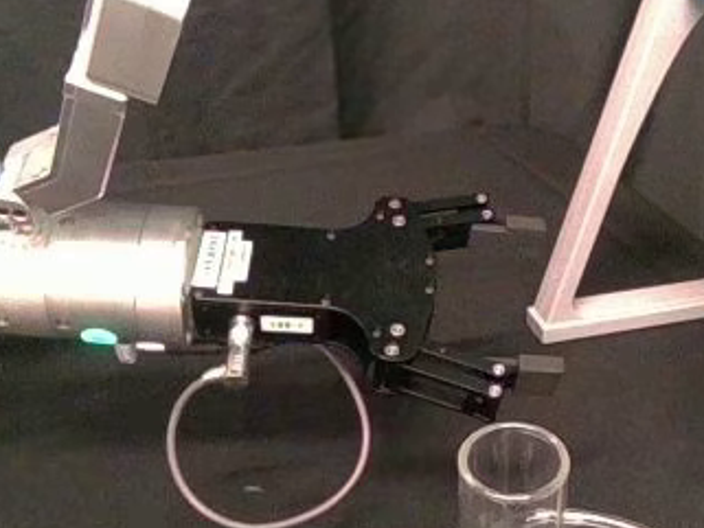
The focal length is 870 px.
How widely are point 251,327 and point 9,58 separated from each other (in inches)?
18.16

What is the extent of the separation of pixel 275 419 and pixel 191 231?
0.14 m

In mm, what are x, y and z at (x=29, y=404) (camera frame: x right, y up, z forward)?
(-168, -74, 470)

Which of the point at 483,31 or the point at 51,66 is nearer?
the point at 51,66

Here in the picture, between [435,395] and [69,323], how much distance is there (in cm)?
14.5

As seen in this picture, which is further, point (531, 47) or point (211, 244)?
point (531, 47)

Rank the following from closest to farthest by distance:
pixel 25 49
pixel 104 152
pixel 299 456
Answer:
pixel 104 152 → pixel 299 456 → pixel 25 49

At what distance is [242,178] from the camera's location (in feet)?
2.40

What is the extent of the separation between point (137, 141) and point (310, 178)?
0.15 meters

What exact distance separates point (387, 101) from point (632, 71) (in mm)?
379

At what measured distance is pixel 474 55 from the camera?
79.5cm

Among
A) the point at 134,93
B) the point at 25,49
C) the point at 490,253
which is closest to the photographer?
the point at 134,93

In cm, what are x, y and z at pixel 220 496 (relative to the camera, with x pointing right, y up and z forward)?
(-6.0, -10.8, 40.4)

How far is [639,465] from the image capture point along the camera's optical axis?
41.8 cm

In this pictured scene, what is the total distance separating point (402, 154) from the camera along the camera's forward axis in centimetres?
76.8

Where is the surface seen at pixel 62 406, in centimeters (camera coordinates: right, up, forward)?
(-15.1, -7.5, 46.9)

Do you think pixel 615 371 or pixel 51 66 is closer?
pixel 615 371

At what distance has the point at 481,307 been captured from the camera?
543 millimetres

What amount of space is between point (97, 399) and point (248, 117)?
0.36m

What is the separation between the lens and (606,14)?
30.68 inches

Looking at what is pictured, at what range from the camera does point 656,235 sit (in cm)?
62.2

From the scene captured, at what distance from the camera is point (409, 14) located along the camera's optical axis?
76.6 cm

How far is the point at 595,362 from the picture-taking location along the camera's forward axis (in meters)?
0.49
